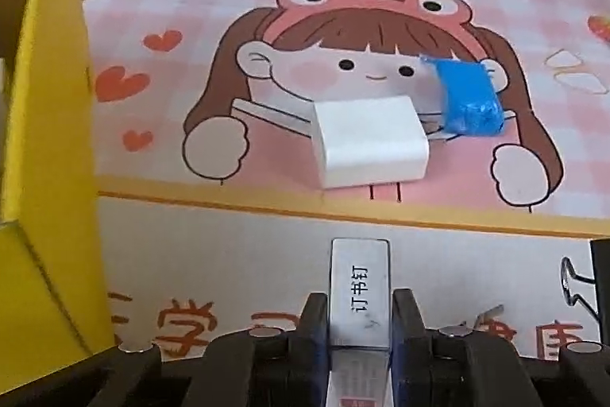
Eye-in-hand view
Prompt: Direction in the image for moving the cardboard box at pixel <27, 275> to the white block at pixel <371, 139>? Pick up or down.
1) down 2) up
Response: 2) up

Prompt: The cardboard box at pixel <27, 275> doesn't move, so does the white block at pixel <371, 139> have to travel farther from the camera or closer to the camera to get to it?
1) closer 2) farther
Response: 1) closer

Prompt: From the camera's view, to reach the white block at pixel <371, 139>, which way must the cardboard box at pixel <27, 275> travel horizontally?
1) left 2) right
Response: 2) right

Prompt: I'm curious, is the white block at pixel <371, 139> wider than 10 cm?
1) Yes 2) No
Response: 2) No

